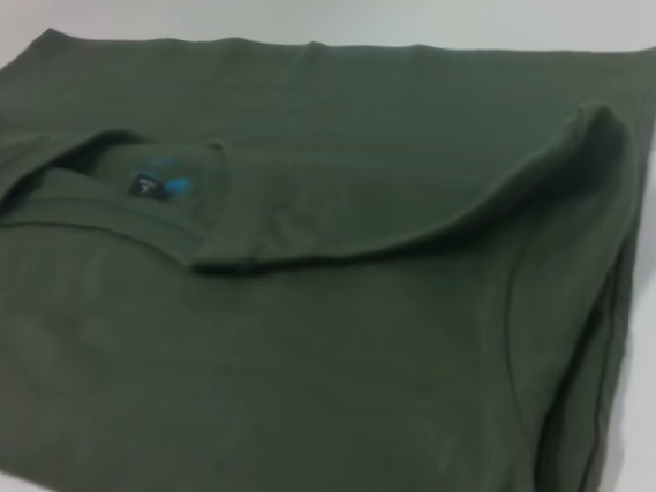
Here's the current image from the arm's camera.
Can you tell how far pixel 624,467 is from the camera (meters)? About 0.229 m
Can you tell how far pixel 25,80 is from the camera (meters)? About 0.603 m
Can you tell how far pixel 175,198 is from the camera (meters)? About 0.411 m
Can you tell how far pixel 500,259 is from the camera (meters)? About 0.326 m
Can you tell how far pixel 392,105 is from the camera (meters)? About 0.467 m
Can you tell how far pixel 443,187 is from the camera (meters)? About 0.377 m
